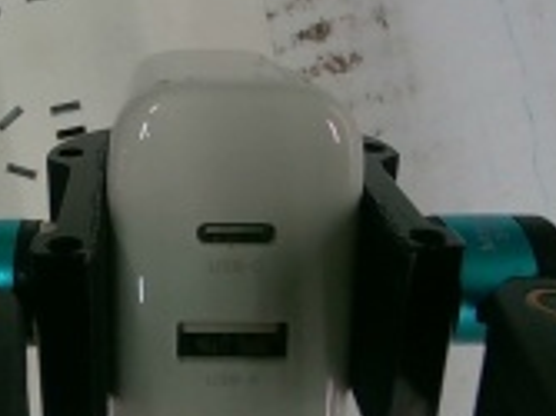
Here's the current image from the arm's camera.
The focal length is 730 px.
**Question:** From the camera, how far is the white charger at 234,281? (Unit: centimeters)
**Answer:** 8.8 cm

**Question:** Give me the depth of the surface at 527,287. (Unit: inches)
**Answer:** 3.1 in

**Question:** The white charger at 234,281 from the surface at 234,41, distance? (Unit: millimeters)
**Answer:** 109 mm

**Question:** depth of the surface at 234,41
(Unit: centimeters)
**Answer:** 18.5 cm

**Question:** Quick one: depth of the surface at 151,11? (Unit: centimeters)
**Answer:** 17.8 cm

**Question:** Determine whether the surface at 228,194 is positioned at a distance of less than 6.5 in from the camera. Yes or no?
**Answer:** yes

